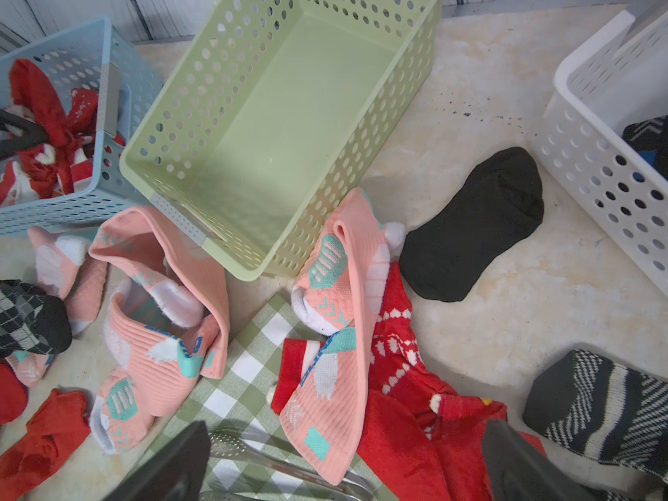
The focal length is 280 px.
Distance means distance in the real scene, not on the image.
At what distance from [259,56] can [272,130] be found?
7.7 centimetres

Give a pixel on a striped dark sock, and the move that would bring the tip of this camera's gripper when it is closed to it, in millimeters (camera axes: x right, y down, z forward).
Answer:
(629, 412), offset (220, 59, 103)

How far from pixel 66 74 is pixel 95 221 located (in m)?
0.197

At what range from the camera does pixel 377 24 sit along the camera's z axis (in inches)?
12.38

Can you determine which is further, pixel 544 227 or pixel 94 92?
pixel 94 92

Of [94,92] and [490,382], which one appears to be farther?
[94,92]

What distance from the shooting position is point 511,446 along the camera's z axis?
0.236 feet

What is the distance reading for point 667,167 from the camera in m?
0.199

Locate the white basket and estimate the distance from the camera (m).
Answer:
(595,182), 0.210 m

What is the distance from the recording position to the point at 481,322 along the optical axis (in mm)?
248

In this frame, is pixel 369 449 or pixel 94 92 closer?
pixel 369 449

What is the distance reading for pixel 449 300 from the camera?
0.254 meters

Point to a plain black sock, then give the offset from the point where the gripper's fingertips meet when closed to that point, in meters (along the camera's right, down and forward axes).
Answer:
(473, 226), offset (0.124, -0.076, 0.164)

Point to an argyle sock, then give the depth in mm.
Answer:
[18,316], 380 mm

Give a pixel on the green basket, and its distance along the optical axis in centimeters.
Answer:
(195, 130), 33.2 centimeters

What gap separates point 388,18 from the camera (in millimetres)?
299

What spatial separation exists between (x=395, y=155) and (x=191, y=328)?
11.13 inches

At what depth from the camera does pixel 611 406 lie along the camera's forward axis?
0.200 m

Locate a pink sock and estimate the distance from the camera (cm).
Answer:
(343, 338), 25.6 cm

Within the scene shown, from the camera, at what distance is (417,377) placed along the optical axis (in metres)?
0.240

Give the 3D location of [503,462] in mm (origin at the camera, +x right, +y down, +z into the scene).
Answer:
(48, 56, 75)

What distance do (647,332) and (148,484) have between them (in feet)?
1.084

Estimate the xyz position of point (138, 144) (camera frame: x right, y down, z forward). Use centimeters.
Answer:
(-19.7, -9.9, 30.1)
